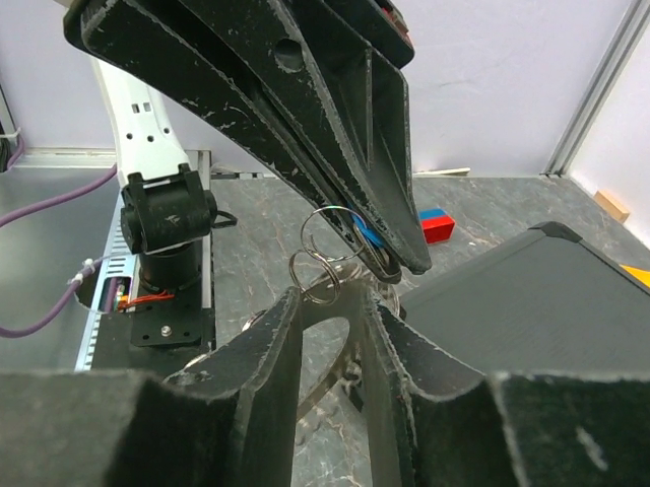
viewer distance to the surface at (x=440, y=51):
72.9 centimeters.
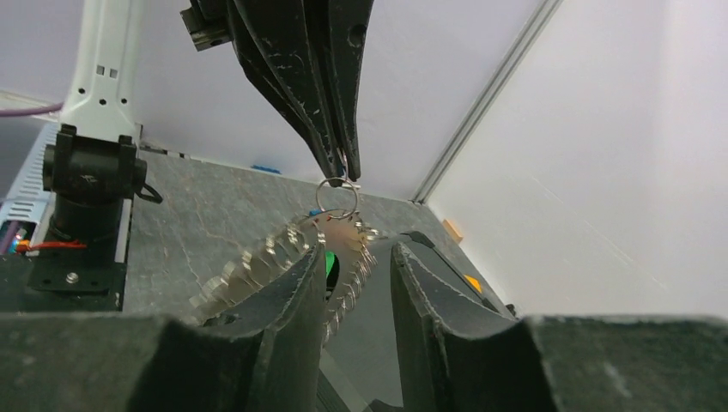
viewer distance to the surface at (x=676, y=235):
60.4 centimeters.
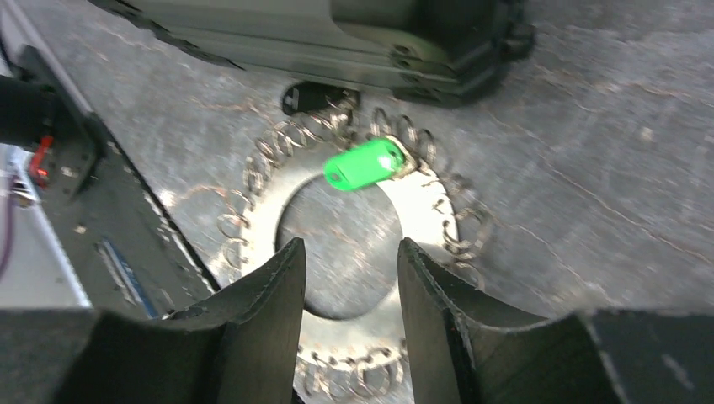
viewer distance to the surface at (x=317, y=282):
22.1 centimeters.
